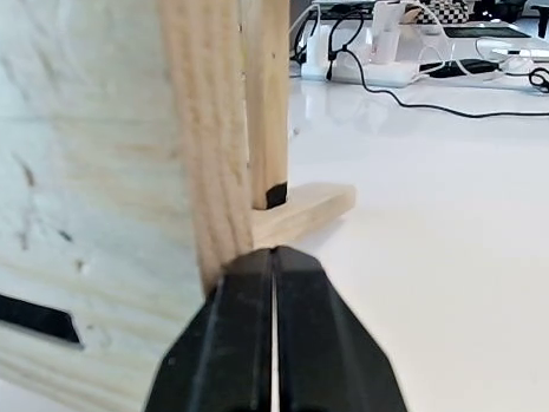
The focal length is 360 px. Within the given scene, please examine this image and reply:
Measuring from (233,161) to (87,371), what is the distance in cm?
8.5

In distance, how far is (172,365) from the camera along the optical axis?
0.198 feet

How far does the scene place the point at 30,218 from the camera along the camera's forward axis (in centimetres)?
9.3

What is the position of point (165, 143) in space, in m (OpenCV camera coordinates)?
(-0.023, -0.013, 0.077)

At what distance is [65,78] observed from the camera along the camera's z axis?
0.081 m

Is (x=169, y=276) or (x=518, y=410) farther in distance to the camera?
(x=518, y=410)

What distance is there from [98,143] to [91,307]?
0.048 metres

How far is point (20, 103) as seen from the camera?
84mm

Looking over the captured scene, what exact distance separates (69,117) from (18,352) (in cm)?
9.3

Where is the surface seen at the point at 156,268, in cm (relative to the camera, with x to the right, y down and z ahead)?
(-2.9, 1.5, 8.6)

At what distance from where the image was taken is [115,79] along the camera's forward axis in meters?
0.078

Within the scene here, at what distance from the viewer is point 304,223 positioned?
252 mm

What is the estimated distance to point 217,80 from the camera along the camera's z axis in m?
0.084

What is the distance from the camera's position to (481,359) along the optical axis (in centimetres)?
17.3

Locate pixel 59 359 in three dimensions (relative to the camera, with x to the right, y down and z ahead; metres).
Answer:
(-0.072, 0.052, 0.114)

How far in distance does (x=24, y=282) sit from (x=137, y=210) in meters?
0.053

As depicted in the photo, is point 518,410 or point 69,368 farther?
point 518,410

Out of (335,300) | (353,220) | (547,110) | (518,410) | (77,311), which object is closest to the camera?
(335,300)

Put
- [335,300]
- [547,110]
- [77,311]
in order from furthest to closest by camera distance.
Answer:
1. [547,110]
2. [77,311]
3. [335,300]

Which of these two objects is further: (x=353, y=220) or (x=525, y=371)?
(x=353, y=220)

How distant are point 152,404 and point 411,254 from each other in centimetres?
22.6

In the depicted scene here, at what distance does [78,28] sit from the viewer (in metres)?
0.078
